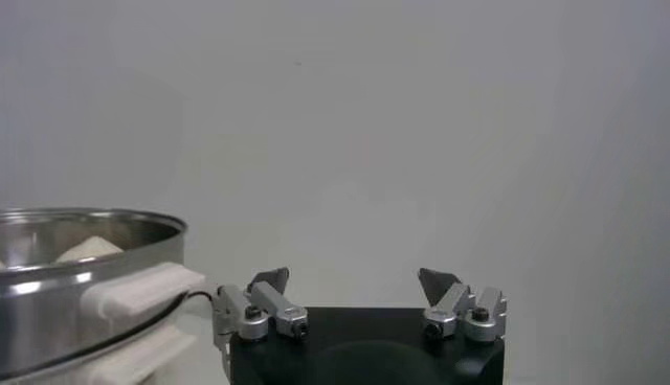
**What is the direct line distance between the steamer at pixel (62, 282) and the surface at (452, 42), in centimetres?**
53.1 centimetres

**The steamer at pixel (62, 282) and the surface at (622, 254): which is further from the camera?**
the surface at (622, 254)

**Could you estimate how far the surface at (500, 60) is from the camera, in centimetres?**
48.4 centimetres

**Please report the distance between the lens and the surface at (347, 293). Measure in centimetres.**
57.3 centimetres

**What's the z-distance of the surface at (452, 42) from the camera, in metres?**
0.502 metres

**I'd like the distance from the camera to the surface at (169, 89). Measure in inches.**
25.1 inches

